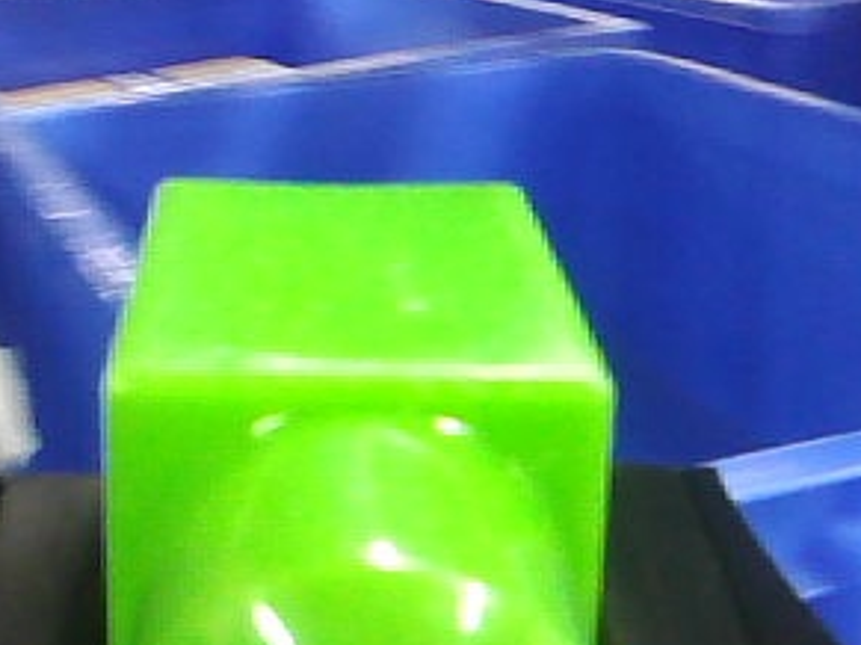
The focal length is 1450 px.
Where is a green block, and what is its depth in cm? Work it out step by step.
Pixel: (359, 392)
Endpoints: (110, 553), (602, 553)
Apparent size = 602 - 110 = 492 px
Actual size ≈ 3.0 cm
Distance = focal length * actual size / apparent size = 1450 * 3.0 / 492 = 8.8 cm
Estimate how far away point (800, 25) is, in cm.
80.7
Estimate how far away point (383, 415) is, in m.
0.087
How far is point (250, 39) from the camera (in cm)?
109.6
